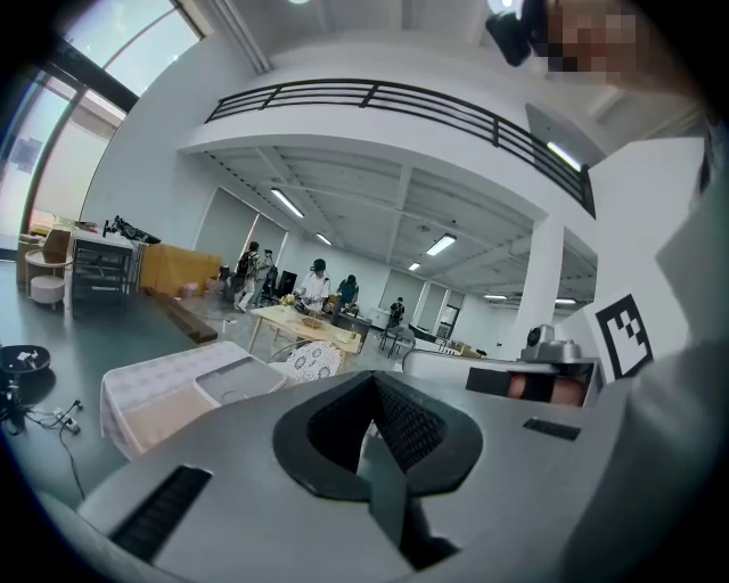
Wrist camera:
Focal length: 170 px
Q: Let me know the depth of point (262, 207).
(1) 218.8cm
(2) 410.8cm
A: 2
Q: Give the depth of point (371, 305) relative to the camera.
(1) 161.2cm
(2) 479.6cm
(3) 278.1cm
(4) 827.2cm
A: 2
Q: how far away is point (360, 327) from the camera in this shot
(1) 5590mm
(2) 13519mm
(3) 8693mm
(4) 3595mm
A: 4
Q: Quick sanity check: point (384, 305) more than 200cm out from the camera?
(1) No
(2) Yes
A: 2
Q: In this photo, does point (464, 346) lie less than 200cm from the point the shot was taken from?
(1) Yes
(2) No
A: 2
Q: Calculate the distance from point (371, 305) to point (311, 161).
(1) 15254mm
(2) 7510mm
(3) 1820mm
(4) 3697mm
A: 4
